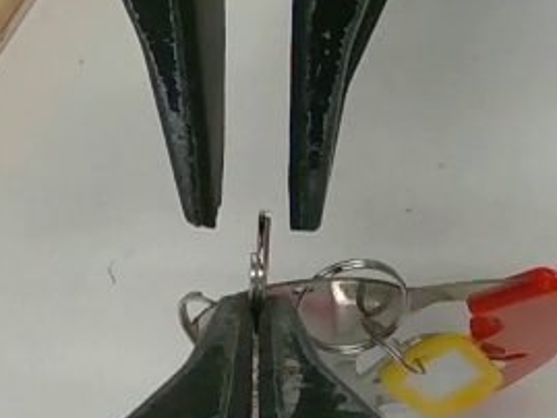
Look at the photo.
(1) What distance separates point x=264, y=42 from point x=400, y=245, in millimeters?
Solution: 123 millimeters
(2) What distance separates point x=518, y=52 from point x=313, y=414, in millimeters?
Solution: 244 millimeters
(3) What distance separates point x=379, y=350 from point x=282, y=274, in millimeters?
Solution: 142 millimeters
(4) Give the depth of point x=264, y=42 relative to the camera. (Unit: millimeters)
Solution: 365 millimeters
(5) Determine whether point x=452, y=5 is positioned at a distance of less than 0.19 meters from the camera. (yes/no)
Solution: No
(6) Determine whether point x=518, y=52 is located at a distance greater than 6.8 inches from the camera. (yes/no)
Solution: Yes
